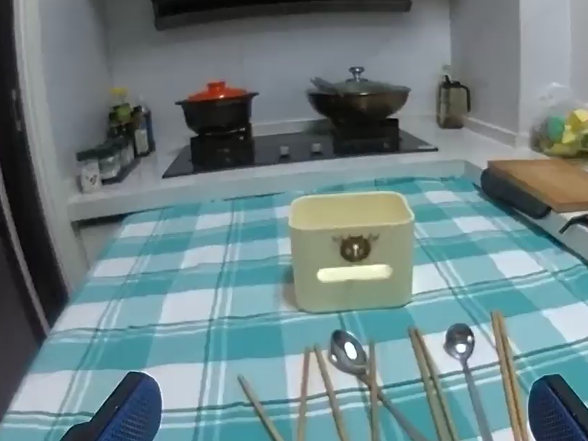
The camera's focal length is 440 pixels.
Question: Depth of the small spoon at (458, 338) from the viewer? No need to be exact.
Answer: about 19 in

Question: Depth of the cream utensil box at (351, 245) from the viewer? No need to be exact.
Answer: about 21 in

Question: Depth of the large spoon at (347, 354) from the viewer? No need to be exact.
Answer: about 19 in

